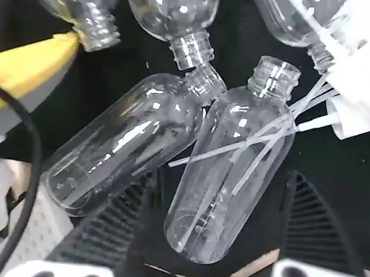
the point at [317, 2] depth ... 12.6 centimeters
measured depth of the point at [353, 130] ... 14.6 centimeters
the point at [21, 17] vs the point at [352, 25] depth delta ... 3.9 centimeters
farther target (the point at [16, 110], the point at [103, 95]) ... the point at [103, 95]
the point at [22, 133] distance from viewpoint ... 19.7 centimeters
range the point at [16, 110] to the point at [352, 25] ... 15.0 centimeters
